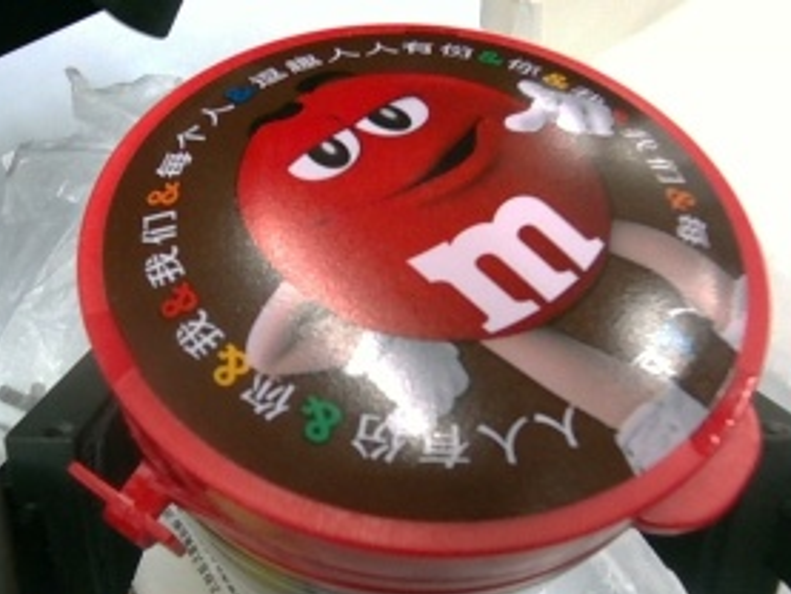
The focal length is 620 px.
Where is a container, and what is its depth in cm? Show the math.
Location: (426, 289)
Edges: (92, 342), (763, 342)
Apparent span = 763 - 92 = 671 px
Physical span ≈ 6.7 cm
Depth = focal length × physical span / apparent span = 620 × 6.7 / 671 = 6.2 cm
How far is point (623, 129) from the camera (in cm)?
7.9
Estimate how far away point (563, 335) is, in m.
0.061
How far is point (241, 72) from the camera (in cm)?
8.3
